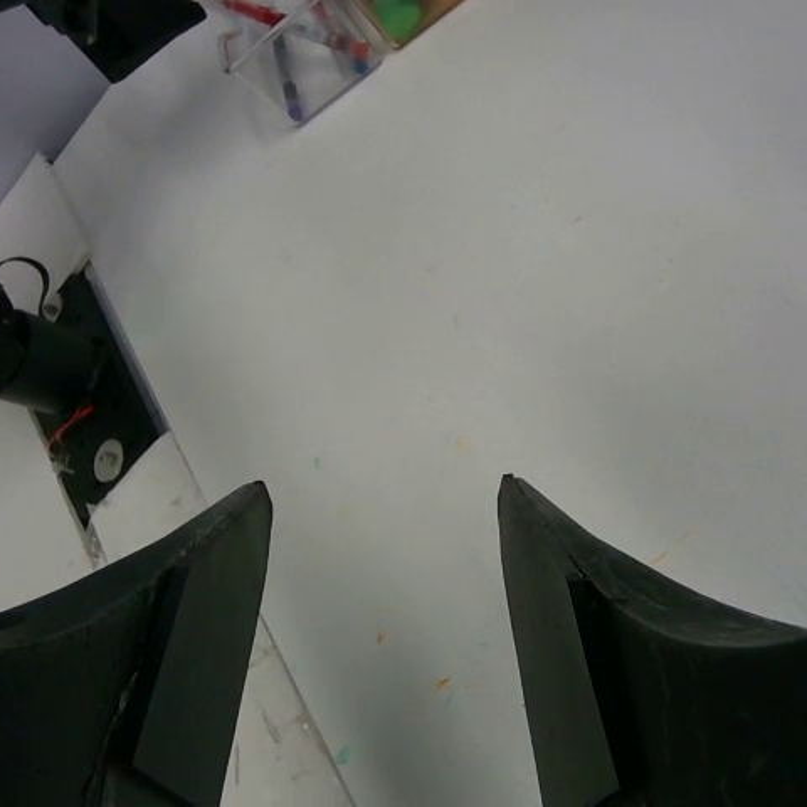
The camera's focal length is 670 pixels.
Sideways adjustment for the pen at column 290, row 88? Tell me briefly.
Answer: Estimate: 2.6 inches left.
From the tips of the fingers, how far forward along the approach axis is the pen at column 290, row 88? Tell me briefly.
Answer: 13.3 inches in the pointing direction.
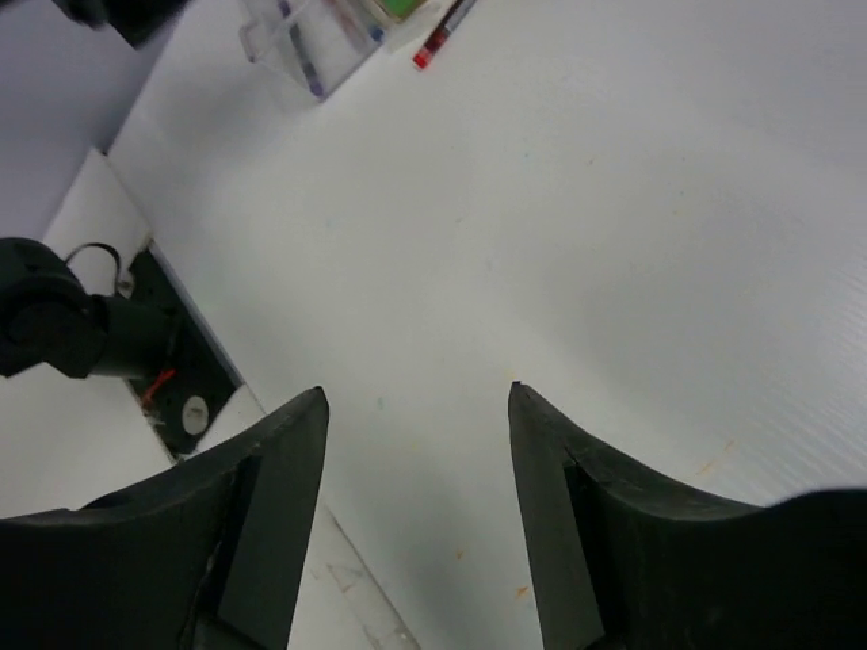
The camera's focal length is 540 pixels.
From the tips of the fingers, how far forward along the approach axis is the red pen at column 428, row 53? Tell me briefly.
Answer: 11.0 inches in the pointing direction.
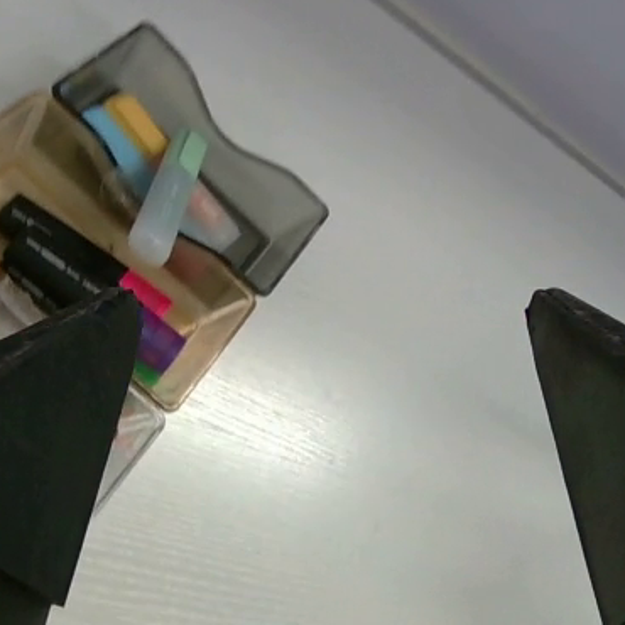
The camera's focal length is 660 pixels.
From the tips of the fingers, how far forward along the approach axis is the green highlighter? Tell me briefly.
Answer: 5.6 inches in the pointing direction.
